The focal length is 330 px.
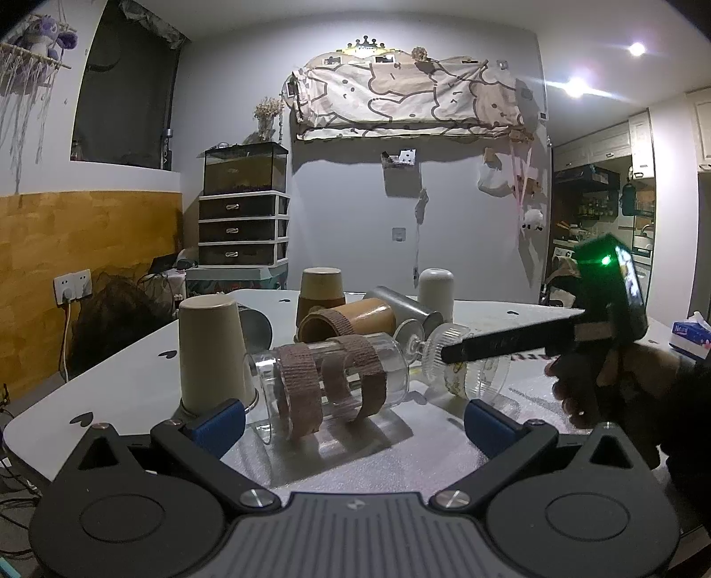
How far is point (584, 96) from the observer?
1468 mm

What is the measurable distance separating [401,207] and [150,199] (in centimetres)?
109.3

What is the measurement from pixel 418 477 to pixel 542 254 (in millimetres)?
1398

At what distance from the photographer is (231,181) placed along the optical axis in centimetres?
118.1

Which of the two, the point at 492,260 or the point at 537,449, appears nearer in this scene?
the point at 537,449

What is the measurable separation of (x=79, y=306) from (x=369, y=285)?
3.746 ft

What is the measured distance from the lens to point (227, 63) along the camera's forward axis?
3.820 feet

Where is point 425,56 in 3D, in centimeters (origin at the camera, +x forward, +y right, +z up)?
(104.3, 29.9, 114.2)

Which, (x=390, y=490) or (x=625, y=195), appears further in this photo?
(x=625, y=195)

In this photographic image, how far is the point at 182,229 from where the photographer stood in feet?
4.712

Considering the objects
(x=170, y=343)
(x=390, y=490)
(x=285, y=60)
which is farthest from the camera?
(x=285, y=60)

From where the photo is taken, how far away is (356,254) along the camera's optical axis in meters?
1.402

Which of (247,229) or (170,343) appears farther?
(247,229)

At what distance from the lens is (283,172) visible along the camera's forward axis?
126.6 centimetres

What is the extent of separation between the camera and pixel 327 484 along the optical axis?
0.222 meters

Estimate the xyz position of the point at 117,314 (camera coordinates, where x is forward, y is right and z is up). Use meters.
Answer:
(0.804, -0.707, 0.031)

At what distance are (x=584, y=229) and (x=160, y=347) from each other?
3967 mm

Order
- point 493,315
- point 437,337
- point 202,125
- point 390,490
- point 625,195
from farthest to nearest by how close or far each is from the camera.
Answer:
1. point 625,195
2. point 202,125
3. point 493,315
4. point 437,337
5. point 390,490

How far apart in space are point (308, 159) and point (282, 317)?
976mm

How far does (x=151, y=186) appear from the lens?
45.80 inches

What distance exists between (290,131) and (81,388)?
4.366 feet

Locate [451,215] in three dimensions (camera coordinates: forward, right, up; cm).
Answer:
(130.4, 40.8, 45.7)

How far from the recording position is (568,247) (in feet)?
8.913
